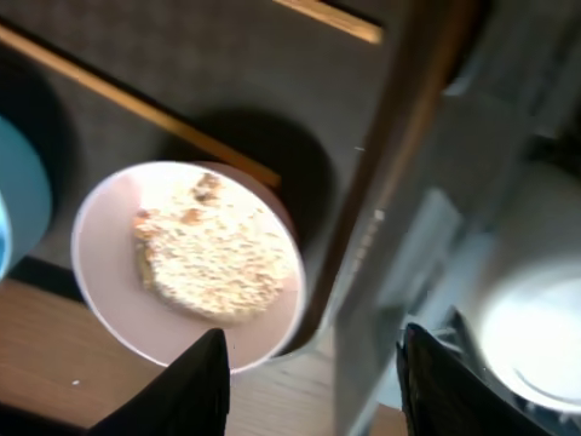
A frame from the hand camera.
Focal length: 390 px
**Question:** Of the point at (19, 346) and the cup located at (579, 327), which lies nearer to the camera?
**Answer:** cup located at (579, 327)

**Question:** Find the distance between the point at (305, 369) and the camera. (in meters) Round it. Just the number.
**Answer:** 0.27

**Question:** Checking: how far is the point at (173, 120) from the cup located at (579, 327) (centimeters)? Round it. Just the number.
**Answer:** 21

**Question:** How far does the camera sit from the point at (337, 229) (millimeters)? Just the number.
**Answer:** 227

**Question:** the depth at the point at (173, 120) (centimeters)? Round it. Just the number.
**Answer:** 22

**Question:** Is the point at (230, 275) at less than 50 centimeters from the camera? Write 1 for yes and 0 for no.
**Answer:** 1

